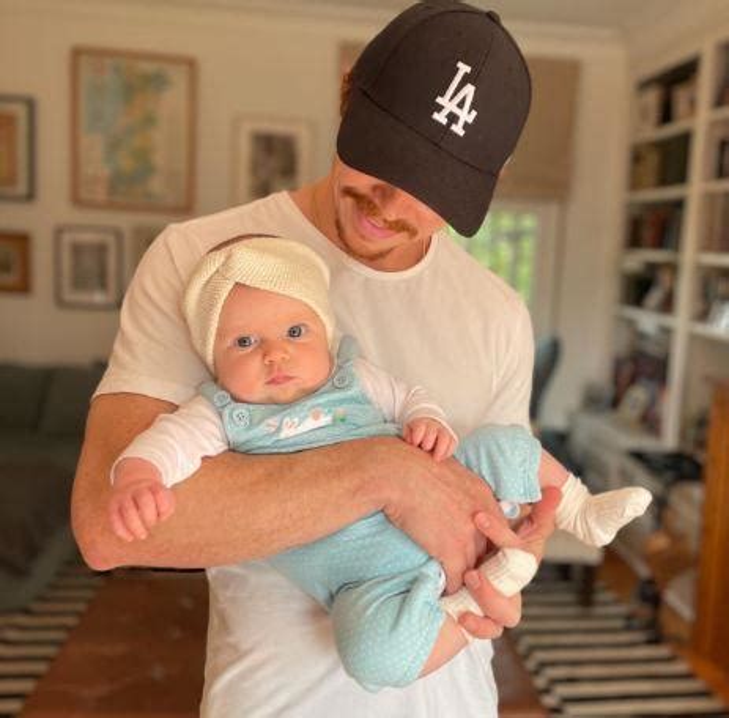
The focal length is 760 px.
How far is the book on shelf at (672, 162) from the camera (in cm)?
403.1
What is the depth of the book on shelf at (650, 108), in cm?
437.1
